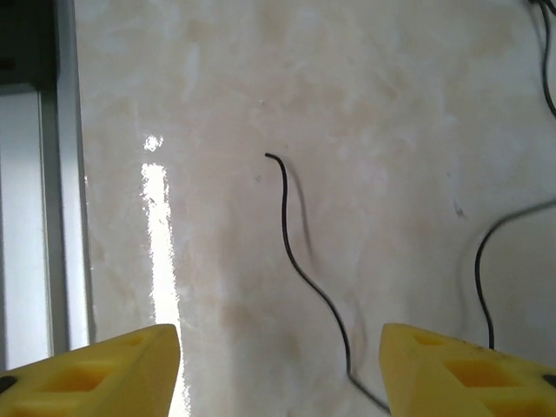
### the camera and the surface at (453, 23) less than 10 inches apart?
Yes.

### Find the distance between the surface at (179, 163) and the camera. Roughly is fine.
Maybe 6 inches.

### Would you say the surface at (74, 197) sits under 13 inches away from the camera?
Yes.

### Please tell me the depth of the surface at (89, 247) as seen from the camera. Roughly is fine.
I'd estimate 6 inches.

### At what distance from the camera does the surface at (262, 65) appear? Roughly is fine.
7 inches.

### what is distance of the surface at (506, 32) to the camera
Roughly is fine.
That's 7 inches.

### Find the depth of the surface at (314, 93). Roughly is fine.
Maybe 7 inches.

